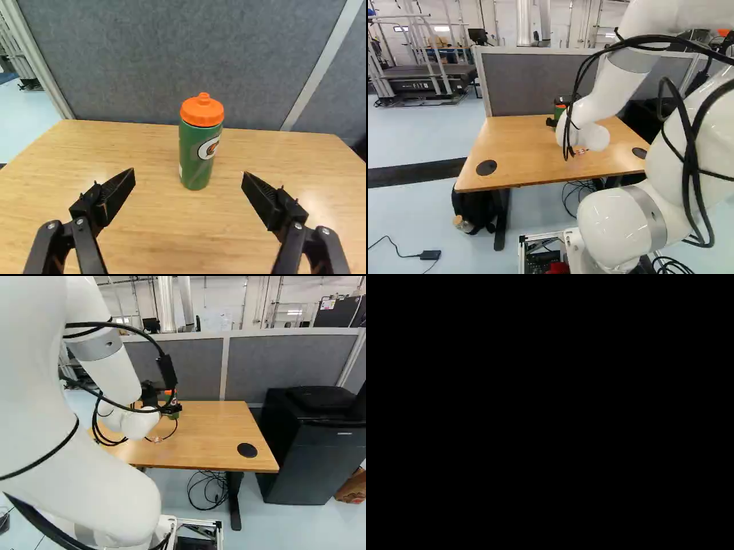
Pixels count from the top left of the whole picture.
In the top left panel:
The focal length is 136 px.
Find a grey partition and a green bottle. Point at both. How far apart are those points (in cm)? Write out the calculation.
Grey partition: at (137, 62), depth ≈ 40.3 cm
Green bottle: at (196, 154), depth ≈ 23.4 cm
Difference across the image ≈ 30.9 cm
Depth difference = 40.3 − 23.4 = 16.9 cm
Straight-line distance = √(difference across the image² + depth difference²) = √(30.9² + 16.9²) = 35.2 cm
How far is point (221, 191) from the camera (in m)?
0.320
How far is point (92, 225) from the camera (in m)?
0.104
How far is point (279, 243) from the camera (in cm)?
24.4
